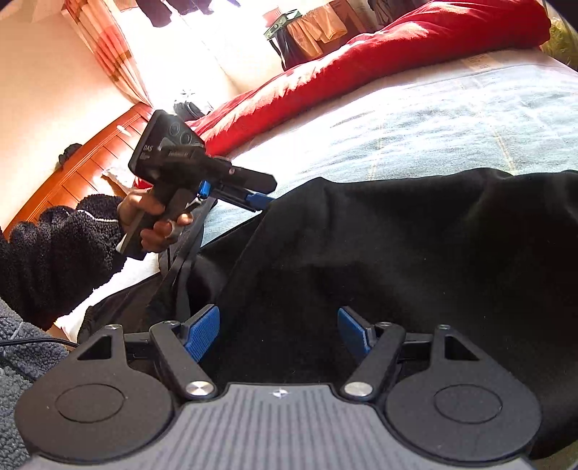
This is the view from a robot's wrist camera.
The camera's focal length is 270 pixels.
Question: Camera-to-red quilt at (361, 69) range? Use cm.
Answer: 53.4 cm

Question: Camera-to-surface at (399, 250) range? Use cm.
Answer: 18.6 cm

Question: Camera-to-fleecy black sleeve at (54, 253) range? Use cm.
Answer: 27.5 cm

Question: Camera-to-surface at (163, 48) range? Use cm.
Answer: 176.1 cm

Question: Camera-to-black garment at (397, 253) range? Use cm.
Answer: 18.5 cm

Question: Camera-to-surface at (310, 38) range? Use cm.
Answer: 136.3 cm

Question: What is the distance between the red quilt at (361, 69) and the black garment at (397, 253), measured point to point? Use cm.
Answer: 57.9 cm

